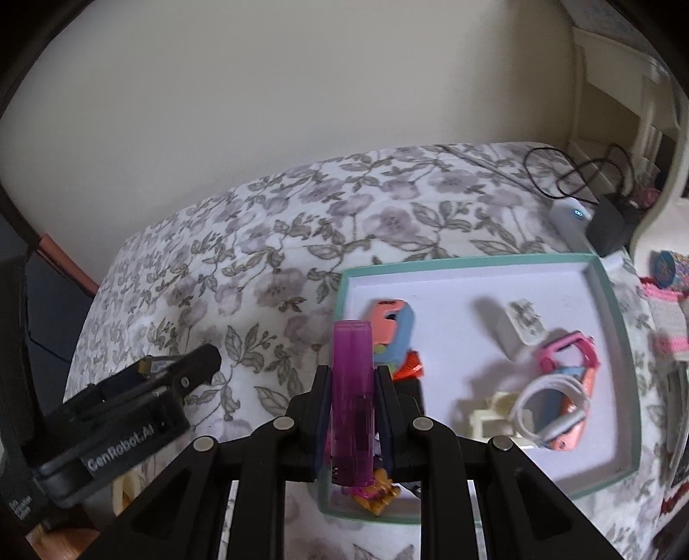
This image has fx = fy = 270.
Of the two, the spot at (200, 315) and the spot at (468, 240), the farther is the spot at (200, 315).
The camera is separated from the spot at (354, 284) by 29cm.
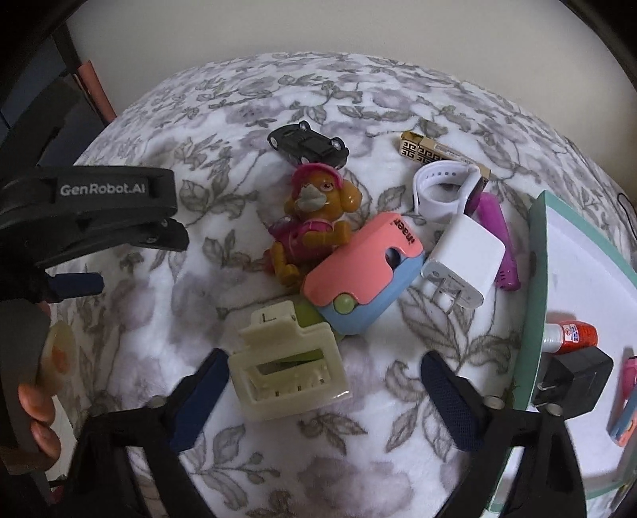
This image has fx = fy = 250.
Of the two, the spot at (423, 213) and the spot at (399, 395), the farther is the spot at (423, 213).
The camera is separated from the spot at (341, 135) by 20cm.
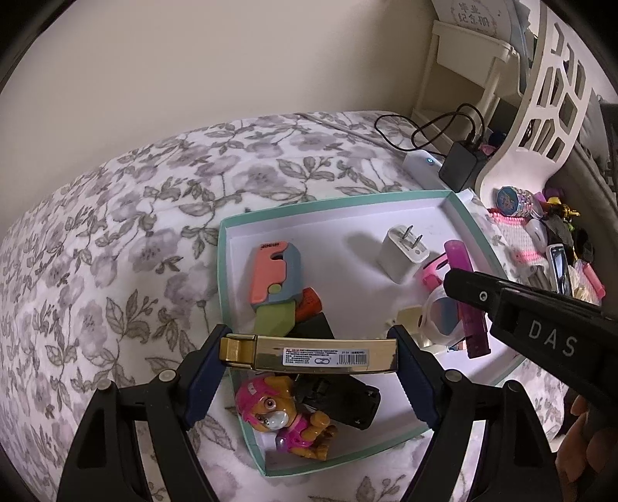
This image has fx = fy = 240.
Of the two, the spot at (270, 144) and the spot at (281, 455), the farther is the spot at (270, 144).
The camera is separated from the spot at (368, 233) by 26cm.
